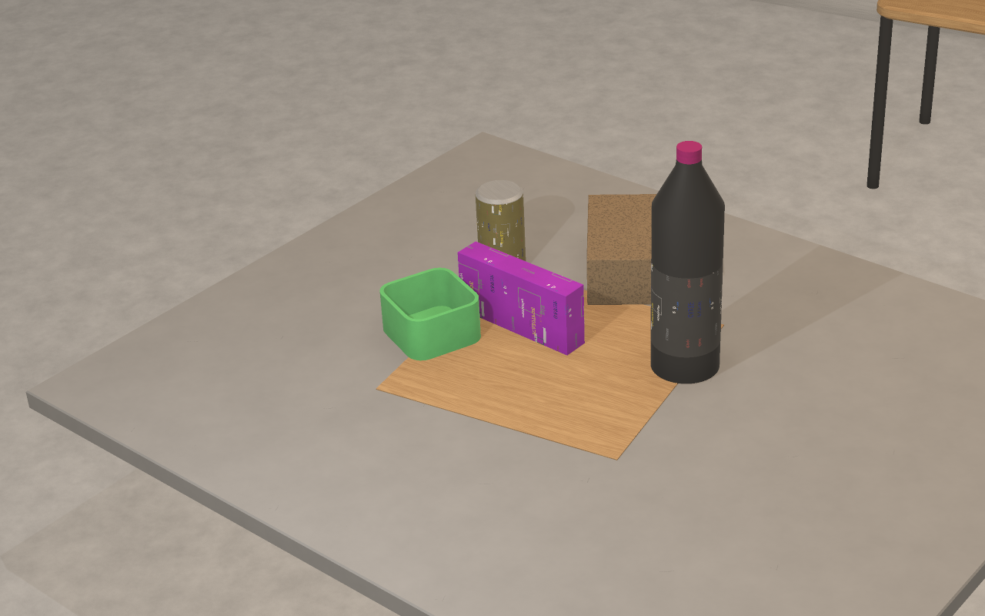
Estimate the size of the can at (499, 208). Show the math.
Physical size ~ 9.8 cm
Endpoints: (498, 180), (501, 251)
Apparent size = sqrt((501 - 498)**2 + (251 - 180)**2) = 71 px
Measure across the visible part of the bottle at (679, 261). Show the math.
Physical size ~ 8.7 cm
Endpoints: (651, 261), (723, 263)
Apparent size = sqrt((723 - 651)**2 + (263 - 261)**2) = 72 px
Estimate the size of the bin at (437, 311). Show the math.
Physical size ~ 13.1 cm
Endpoints: (383, 329), (478, 298)
Apparent size = sqrt((478 - 383)**2 + (329 - 298)**2) = 100 px
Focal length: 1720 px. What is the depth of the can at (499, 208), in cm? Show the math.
Distance from the camera = focal length * physical size / apparent size = 1720 * 9.8 / 71 = 237.4 cm
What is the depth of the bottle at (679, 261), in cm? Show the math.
Distance from the camera = focal length * physical size / apparent size = 1720 * 8.7 / 72 = 207.8 cm
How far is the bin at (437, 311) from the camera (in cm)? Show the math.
Distance from the camera = focal length * physical size / apparent size = 1720 * 13.1 / 100 = 225.3 cm
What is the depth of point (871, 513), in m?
1.935
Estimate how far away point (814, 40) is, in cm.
480.1
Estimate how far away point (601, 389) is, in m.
2.162
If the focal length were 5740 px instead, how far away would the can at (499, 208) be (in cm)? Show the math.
Distance from the camera = focal length * physical size / apparent size = 5740 * 9.8 / 71 = 792.3 cm
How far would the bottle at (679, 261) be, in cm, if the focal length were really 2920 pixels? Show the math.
Distance from the camera = focal length * physical size / apparent size = 2920 * 8.7 / 72 = 352.8 cm
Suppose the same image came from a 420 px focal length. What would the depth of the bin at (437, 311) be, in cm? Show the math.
Distance from the camera = focal length * physical size / apparent size = 420 * 13.1 / 100 = 55.0 cm
